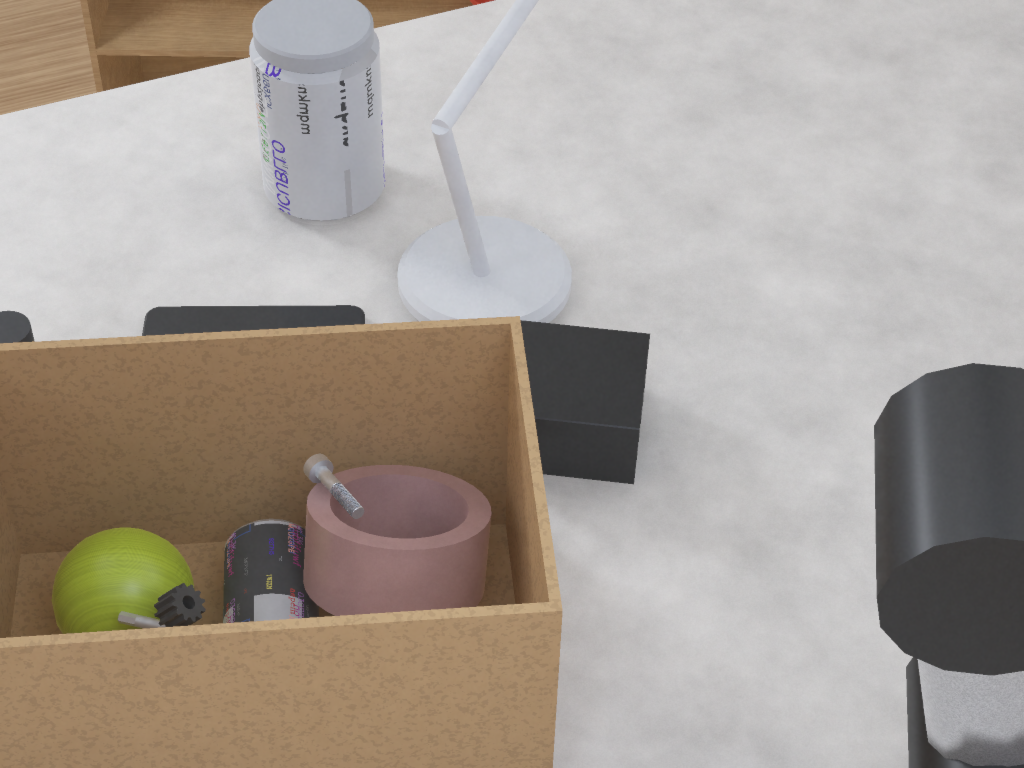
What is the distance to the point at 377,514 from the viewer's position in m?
1.010

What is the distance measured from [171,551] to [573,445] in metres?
0.256

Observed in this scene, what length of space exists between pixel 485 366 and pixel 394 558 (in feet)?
0.403

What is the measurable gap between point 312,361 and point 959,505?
1.364ft

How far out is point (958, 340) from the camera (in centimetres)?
119.9

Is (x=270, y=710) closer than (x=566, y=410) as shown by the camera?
Yes

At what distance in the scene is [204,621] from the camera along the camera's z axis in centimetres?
101.9

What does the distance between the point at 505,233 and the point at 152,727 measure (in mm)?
502

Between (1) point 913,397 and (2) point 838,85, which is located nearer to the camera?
(1) point 913,397

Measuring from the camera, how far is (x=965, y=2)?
1.490 metres

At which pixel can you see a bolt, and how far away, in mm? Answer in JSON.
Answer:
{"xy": [323, 475], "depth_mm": 973}

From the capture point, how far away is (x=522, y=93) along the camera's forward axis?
138.8 centimetres

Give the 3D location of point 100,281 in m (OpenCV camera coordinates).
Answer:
(-0.285, -0.071, 1.225)

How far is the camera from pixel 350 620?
2.670ft

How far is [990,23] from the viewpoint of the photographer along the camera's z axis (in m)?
1.468

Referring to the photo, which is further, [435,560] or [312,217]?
[312,217]

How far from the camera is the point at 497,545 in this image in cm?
106.2

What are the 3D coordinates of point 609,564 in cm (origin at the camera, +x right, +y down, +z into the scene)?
(5.8, 10.8, 105.7)

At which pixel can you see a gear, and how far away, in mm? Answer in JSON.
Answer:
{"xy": [180, 606], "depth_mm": 917}
